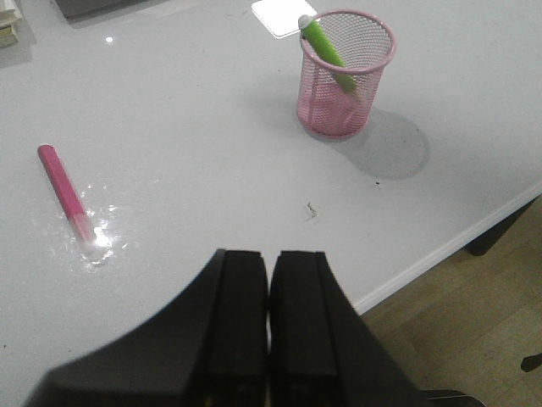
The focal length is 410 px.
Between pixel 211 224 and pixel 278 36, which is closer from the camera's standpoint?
pixel 211 224

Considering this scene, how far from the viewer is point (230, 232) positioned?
387mm

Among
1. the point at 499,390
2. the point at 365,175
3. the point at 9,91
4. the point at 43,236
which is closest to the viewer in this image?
the point at 43,236

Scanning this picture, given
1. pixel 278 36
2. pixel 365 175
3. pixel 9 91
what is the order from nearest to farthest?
1. pixel 365 175
2. pixel 9 91
3. pixel 278 36

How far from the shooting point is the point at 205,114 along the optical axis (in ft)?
1.519

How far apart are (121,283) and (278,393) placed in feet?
1.033

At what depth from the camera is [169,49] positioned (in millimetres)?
516

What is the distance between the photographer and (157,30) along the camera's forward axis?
535 millimetres

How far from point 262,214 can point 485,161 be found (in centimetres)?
24.3

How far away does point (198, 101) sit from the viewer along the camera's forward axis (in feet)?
1.551

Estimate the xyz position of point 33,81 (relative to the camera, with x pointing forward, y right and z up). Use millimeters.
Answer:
(481, -274, 118)

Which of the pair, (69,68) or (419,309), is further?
(419,309)

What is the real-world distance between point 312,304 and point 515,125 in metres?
0.469

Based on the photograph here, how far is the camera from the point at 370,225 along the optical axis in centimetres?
39.6

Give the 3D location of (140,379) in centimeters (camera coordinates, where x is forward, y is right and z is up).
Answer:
(6.3, -2.0, -2.9)

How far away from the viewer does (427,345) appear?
107.2cm

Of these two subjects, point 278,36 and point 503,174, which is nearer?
point 503,174

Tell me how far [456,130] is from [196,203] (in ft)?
0.963

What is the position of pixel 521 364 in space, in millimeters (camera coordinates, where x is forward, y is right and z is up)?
(1052, 628, -452)

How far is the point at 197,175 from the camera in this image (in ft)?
1.376

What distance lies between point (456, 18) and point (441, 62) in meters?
0.095

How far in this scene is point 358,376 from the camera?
70mm

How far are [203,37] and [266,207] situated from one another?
258 mm
